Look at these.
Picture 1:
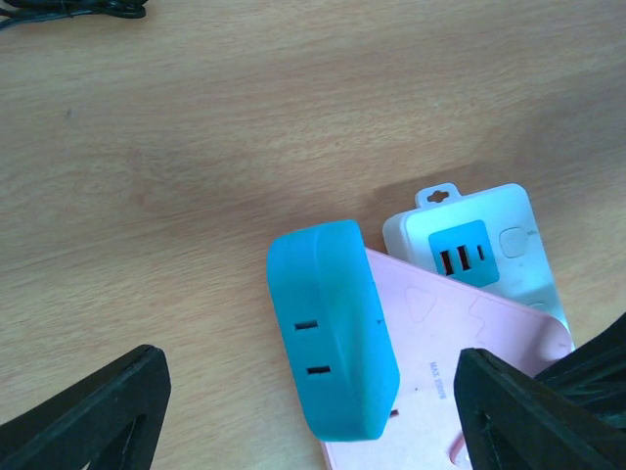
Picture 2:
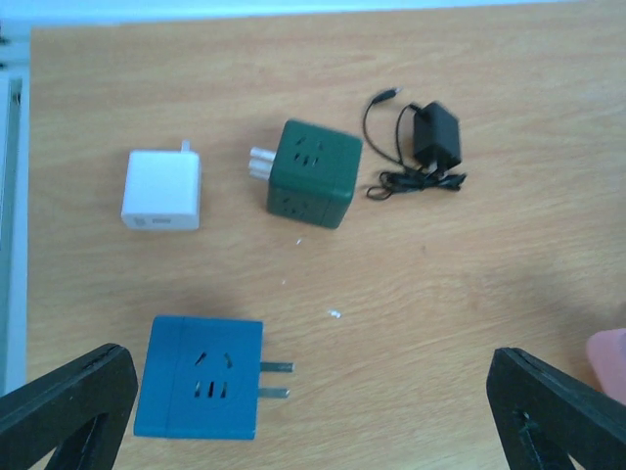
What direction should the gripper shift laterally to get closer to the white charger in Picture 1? right
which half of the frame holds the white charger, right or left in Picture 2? left
